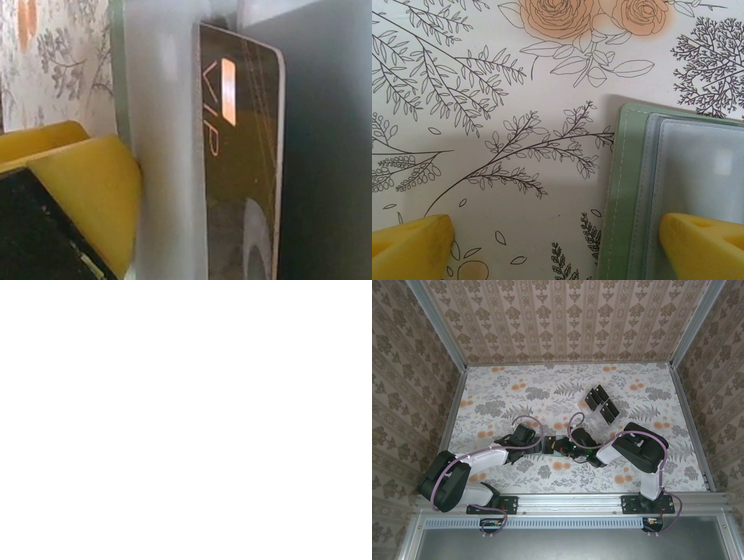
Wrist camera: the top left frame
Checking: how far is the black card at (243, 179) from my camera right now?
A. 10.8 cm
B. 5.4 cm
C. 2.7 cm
A
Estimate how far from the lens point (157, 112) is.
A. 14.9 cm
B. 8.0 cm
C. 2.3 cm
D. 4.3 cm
A
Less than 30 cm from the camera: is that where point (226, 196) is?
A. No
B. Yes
B
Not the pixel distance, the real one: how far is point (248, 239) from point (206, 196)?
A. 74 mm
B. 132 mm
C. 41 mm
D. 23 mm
D
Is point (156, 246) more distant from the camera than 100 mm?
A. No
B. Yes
B
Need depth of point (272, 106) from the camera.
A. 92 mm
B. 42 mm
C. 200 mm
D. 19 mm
A
